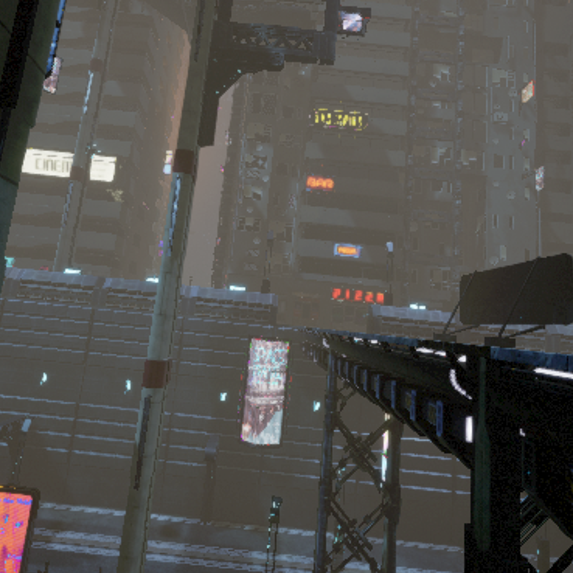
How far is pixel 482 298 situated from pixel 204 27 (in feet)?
55.5

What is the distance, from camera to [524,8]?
4984 centimetres

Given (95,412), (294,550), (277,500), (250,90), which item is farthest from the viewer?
(250,90)

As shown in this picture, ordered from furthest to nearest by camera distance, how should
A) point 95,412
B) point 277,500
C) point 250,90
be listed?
point 250,90 > point 95,412 > point 277,500

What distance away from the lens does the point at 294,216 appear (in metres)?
46.8

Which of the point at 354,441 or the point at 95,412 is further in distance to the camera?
the point at 95,412

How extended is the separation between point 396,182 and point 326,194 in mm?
6405

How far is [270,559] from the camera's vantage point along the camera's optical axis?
28393 mm

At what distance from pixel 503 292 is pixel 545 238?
36347 mm

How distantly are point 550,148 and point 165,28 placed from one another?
43.1m

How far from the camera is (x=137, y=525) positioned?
790 inches

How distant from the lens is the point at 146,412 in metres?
20.1

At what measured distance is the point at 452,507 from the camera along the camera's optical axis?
3376cm

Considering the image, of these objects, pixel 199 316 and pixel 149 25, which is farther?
pixel 149 25

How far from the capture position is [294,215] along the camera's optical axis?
154ft

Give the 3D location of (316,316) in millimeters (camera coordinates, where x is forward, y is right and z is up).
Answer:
(46549, 2582, -2389)

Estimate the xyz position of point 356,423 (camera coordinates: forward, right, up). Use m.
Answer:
(33.65, 4.36, -8.45)

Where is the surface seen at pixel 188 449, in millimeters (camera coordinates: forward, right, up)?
(32611, -6244, -9966)

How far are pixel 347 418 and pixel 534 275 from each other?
64.4 feet

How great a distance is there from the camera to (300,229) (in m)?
46.7

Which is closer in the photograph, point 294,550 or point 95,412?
point 294,550

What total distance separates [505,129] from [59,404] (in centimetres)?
4595

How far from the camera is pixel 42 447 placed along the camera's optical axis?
32049mm
